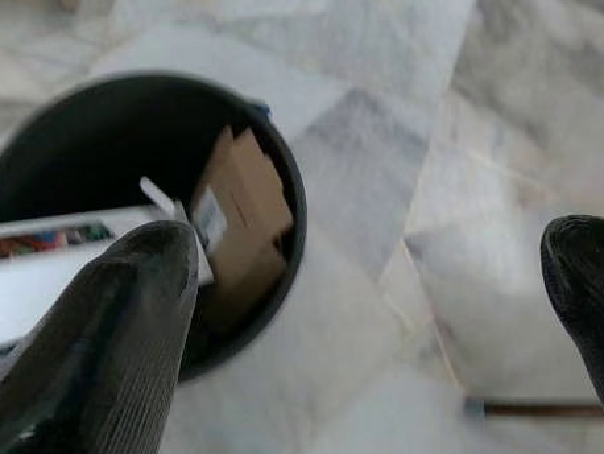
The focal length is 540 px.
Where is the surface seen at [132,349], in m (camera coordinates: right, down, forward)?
(-0.021, 0.015, 0.067)

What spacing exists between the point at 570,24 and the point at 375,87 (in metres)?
0.348

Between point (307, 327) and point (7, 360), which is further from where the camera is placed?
point (307, 327)

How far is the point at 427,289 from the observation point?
2.487ft

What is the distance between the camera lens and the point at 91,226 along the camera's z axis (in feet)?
1.782

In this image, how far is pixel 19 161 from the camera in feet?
1.658

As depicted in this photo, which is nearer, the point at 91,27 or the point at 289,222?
the point at 289,222

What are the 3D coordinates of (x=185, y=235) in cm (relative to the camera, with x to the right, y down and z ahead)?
(-2.1, 0.1, 9.5)

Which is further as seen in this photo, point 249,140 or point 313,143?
point 313,143

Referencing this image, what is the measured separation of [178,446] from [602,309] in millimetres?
697

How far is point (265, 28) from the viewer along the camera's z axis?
0.866m

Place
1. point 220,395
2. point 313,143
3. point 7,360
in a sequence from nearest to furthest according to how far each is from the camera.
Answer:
1. point 7,360
2. point 220,395
3. point 313,143

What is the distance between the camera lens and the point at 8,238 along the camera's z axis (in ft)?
1.607

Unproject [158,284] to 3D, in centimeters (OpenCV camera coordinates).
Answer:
(-2.0, 0.8, 7.6)

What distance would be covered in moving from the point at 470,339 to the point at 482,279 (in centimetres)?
8.8

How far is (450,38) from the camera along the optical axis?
859 millimetres

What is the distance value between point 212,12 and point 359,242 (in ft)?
1.481

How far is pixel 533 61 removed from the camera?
2.799ft

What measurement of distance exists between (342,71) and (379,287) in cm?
34.6

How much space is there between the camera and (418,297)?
2.474 feet

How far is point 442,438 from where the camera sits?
0.708 meters

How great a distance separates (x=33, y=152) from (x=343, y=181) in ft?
1.408

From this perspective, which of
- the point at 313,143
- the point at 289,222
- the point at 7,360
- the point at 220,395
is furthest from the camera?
the point at 313,143
